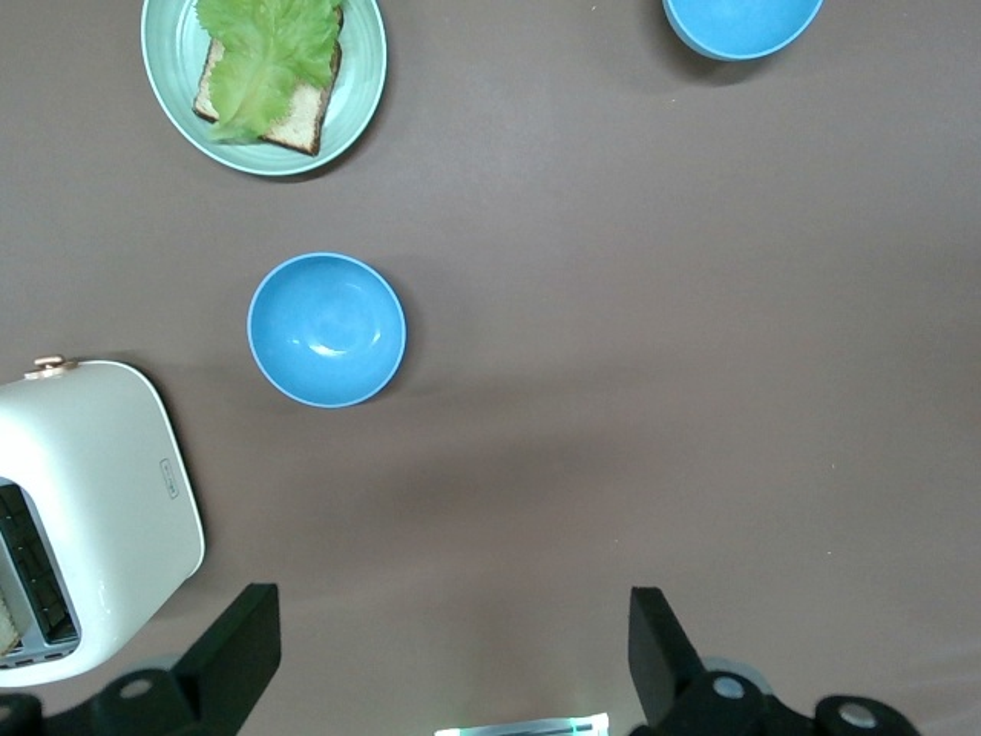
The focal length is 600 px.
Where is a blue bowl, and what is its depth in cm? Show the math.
Location: (325, 318)
Endpoints: (249, 330), (405, 330)
Size in the image = 405 - 249 = 156 px
Actual size ≈ 13.4 cm
Distance = focal length × actual size / size in the image = 600 × 13.4 / 156 = 51.5 cm
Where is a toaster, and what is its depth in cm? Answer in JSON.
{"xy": [100, 520], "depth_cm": 43.9}
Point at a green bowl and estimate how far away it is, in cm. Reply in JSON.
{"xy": [175, 39], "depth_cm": 49.6}
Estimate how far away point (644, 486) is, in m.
0.606
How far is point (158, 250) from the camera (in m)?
0.541
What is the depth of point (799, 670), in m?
0.658
